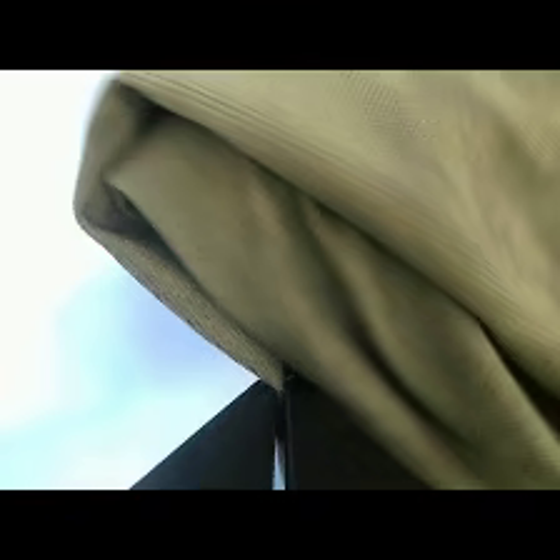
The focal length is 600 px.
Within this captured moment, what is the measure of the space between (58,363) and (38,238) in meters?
0.037

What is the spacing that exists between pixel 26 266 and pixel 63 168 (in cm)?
3.4

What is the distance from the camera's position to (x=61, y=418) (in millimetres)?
171

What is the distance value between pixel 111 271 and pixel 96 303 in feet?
0.039

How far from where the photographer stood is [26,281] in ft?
0.563

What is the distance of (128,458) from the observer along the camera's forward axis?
18.2 cm

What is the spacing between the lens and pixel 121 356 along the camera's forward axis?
0.606ft

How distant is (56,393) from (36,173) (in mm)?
65

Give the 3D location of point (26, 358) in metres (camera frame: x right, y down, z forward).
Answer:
(-0.066, 0.019, 0.168)

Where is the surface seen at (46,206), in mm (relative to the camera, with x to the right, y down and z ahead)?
(-64, -25, 179)

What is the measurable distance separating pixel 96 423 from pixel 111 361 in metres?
0.019

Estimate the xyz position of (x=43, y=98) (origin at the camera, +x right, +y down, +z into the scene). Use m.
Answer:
(-0.067, -0.059, 0.185)

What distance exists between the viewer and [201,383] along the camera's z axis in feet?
0.651

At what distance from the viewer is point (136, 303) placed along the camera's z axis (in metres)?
0.191

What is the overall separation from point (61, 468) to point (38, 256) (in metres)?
0.061

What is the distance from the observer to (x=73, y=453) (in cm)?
17.2

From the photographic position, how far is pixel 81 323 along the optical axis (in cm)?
17.9

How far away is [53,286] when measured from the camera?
0.577 feet
